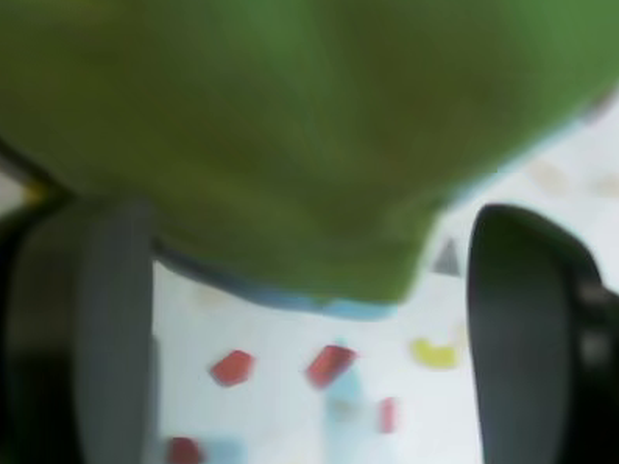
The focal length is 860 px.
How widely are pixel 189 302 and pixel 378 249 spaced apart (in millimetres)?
49

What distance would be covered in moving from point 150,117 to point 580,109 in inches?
4.02

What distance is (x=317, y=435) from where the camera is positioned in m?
0.211

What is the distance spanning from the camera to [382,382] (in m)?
0.212

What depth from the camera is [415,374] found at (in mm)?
212

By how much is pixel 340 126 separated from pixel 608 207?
0.073 m

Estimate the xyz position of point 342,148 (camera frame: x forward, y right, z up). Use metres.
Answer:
(0.197, 0.007, 0.018)

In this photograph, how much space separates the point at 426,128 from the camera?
196 millimetres

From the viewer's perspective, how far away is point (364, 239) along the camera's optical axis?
0.683 feet

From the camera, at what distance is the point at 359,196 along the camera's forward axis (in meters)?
0.204

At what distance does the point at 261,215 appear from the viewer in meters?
0.205

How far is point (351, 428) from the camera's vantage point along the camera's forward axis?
0.211 meters

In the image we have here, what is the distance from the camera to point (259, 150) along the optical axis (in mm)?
196

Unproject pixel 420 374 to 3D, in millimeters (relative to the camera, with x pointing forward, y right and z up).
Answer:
(212, 28, -36)

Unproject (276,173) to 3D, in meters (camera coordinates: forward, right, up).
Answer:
(0.200, -0.008, 0.013)
